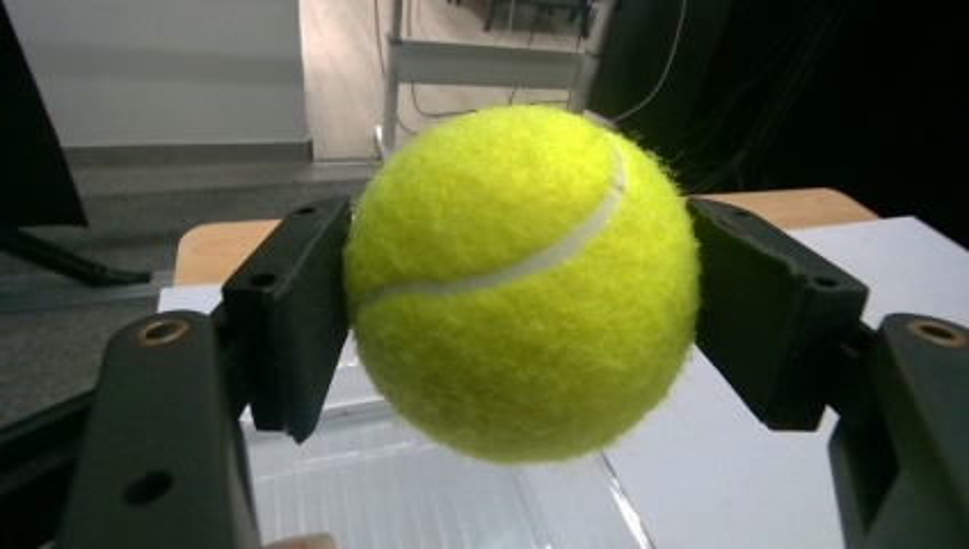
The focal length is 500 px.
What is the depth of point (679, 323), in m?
0.087
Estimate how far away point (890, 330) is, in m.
0.071
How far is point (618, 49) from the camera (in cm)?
202.5
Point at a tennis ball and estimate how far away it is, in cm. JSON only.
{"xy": [522, 266], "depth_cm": 7.8}
